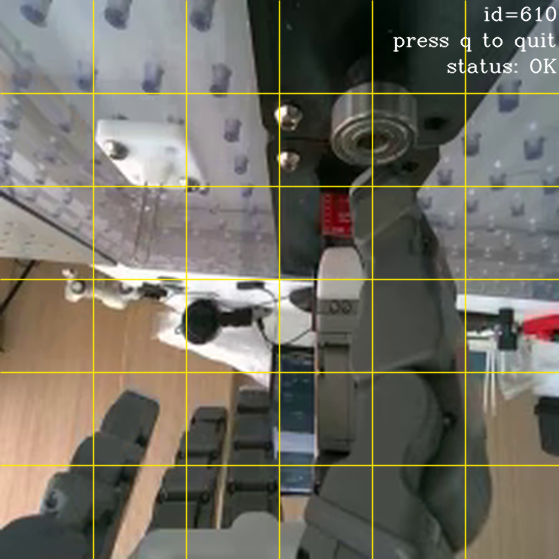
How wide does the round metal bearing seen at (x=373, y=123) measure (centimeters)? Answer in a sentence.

Measured across, the round metal bearing seen at (x=373, y=123) comes to 2.1 cm.

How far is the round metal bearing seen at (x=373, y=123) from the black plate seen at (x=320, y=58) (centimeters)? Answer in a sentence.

The estimated distance from the black plate seen at (x=320, y=58) to the round metal bearing seen at (x=373, y=123) is 2.1 cm.

